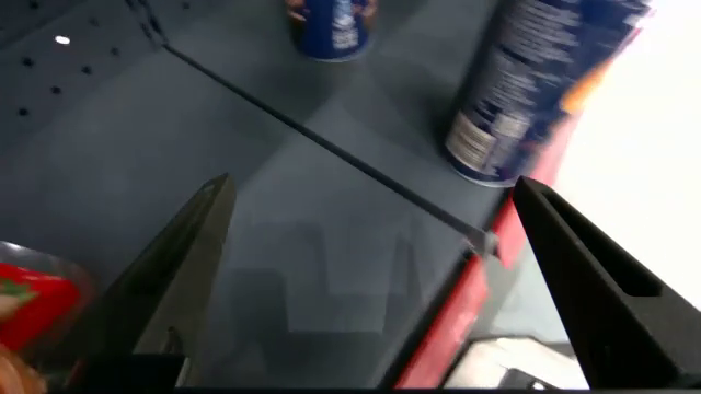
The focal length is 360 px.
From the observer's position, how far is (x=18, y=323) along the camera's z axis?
190 millimetres

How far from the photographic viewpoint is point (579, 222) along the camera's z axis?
0.332ft

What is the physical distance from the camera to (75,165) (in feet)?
0.80

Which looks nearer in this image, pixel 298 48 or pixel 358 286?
pixel 358 286

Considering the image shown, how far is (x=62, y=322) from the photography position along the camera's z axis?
197 millimetres

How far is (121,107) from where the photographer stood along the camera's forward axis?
0.27 metres

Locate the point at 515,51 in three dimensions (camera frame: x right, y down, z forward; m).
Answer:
(0.072, -0.067, 0.157)

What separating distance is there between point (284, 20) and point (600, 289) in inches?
12.48

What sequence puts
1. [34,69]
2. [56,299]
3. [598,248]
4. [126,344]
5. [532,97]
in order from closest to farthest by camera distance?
[126,344] → [598,248] → [532,97] → [56,299] → [34,69]

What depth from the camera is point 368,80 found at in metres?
0.28

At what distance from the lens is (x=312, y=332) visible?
0.634ft

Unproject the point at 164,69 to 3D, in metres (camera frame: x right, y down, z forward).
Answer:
(-0.149, -0.109, 0.289)

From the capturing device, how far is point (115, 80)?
0.928 ft

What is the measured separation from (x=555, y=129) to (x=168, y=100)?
26.3cm

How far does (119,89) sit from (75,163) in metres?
0.07

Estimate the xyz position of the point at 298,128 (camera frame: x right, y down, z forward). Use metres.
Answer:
(-0.038, -0.056, 0.262)

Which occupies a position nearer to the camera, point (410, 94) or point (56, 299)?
point (56, 299)

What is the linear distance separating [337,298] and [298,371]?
0.138 feet

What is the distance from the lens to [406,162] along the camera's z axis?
245mm

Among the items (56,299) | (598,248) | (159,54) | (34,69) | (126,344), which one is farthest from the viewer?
(159,54)

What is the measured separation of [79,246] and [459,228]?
0.23 meters

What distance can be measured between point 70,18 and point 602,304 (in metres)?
0.34

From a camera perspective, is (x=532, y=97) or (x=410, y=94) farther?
(x=410, y=94)
